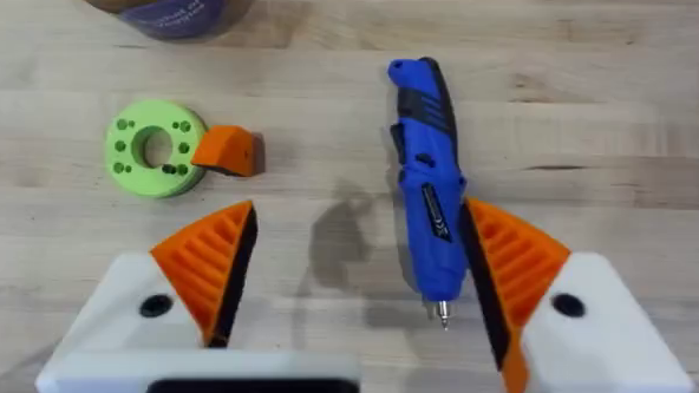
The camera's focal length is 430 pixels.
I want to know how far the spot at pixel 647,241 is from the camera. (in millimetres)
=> 374 millimetres
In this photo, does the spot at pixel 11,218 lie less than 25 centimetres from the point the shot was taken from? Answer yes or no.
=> no
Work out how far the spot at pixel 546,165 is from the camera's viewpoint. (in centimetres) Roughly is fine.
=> 38 centimetres
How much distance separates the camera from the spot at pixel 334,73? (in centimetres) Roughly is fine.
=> 40 centimetres
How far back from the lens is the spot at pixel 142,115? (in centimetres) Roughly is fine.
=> 38 centimetres
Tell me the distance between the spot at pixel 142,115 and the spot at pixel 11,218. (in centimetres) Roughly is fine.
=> 16 centimetres
